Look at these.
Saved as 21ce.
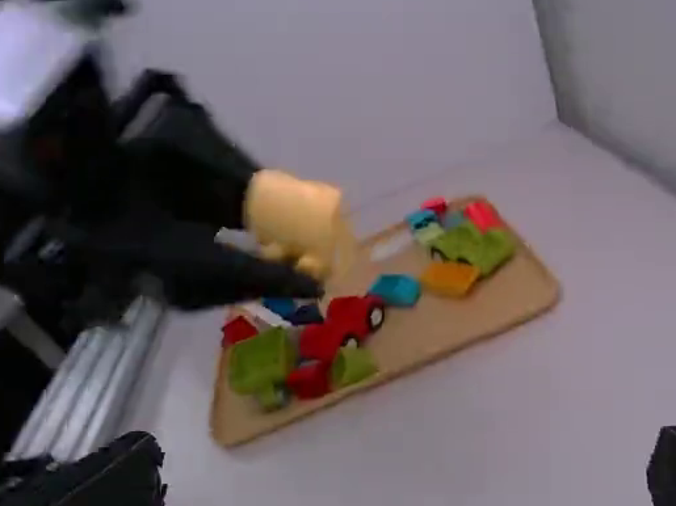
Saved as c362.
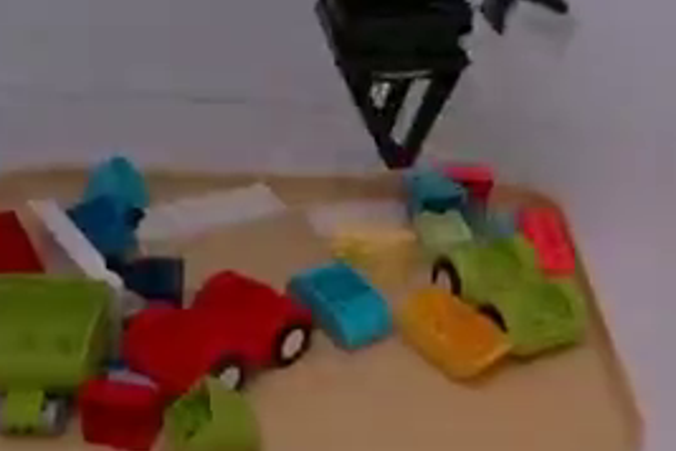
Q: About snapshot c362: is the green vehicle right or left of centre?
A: right
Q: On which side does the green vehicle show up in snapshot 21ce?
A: right
